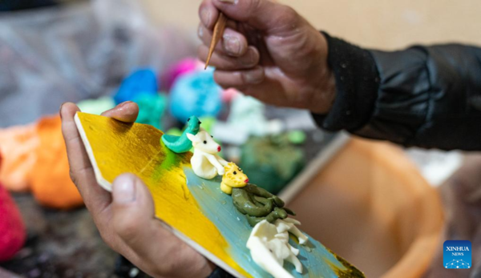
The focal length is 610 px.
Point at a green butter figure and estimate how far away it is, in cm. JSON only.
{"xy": [259, 204], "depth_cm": 39.9}
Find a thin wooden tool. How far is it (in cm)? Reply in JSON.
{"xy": [216, 35], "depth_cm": 49.9}
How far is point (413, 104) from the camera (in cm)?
62.2
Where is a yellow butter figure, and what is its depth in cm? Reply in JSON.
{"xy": [232, 178], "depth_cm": 40.2}
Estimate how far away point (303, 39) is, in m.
0.570
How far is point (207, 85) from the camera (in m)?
0.918
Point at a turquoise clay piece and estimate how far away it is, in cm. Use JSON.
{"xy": [183, 139], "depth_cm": 41.3}
